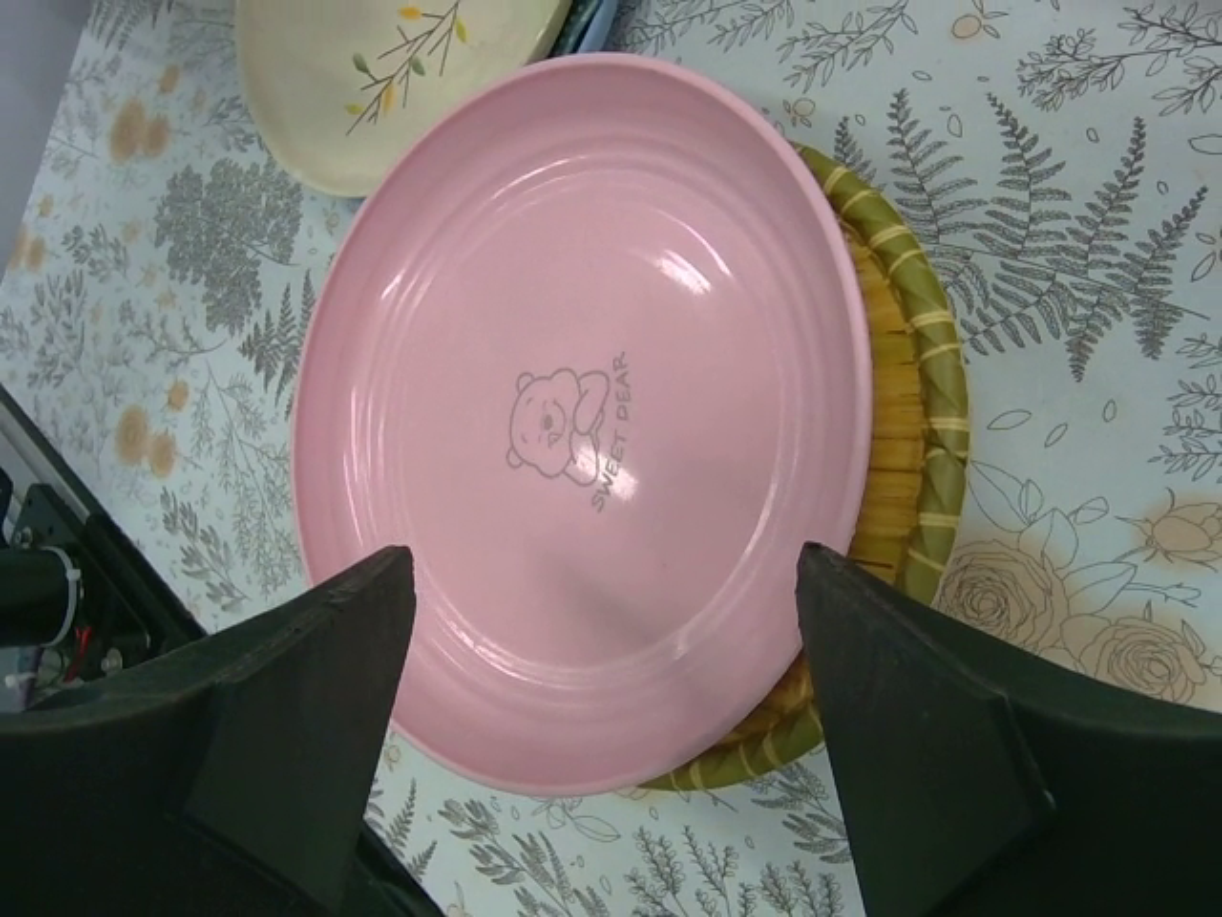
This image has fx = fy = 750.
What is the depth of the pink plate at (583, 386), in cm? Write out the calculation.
True size ~ 19.2 cm
Edges: (581, 56), (581, 793)
Apparent size = 793 - 56 = 737 px
Depth = focal length * true size / apparent size = 750 * 19.2 / 737 = 19.5 cm
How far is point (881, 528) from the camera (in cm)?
16.2
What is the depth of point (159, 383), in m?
0.47
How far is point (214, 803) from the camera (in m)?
0.07
